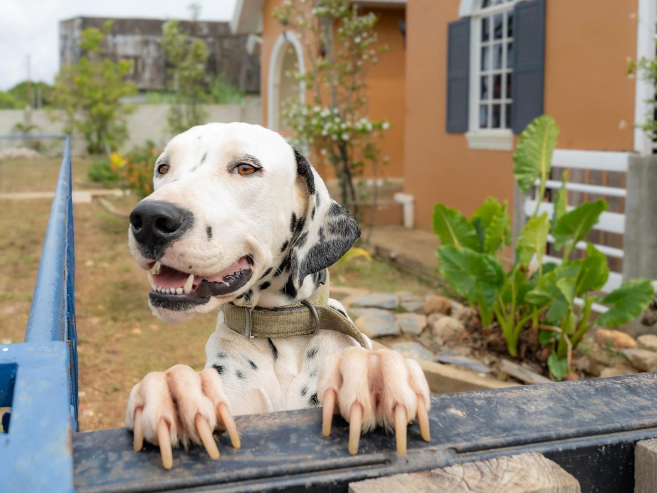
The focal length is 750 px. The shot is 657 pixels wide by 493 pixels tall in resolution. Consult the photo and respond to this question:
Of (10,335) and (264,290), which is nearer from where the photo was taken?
(264,290)

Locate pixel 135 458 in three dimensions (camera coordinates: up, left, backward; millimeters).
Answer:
(-303, 275, -1060)

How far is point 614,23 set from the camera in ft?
23.0

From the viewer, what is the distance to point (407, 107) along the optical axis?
37.2ft

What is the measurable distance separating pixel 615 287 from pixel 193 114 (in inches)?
695

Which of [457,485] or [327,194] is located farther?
[327,194]

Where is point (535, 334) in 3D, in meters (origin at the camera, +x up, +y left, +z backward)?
(-0.58, -1.38, -5.00)

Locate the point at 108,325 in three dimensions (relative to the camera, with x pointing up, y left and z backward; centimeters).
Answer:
(-71, 196, -662)

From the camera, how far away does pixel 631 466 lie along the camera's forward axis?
118cm

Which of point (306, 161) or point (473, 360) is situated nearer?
point (306, 161)

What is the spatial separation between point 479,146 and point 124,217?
6335 millimetres

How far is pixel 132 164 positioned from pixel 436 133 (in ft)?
17.5

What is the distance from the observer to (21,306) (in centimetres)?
716

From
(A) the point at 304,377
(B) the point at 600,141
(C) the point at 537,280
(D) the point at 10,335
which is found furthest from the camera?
(B) the point at 600,141

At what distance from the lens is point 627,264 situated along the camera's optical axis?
241 inches

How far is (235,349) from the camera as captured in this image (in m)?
2.06

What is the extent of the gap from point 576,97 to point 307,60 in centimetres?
712

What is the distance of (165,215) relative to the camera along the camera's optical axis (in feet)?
5.63

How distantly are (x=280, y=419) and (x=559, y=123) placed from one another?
7.38 meters

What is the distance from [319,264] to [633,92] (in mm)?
5668

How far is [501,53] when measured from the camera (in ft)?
31.1

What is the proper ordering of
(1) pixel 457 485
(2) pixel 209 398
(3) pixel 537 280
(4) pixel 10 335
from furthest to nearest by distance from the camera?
(4) pixel 10 335
(3) pixel 537 280
(2) pixel 209 398
(1) pixel 457 485

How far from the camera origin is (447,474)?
3.52 feet
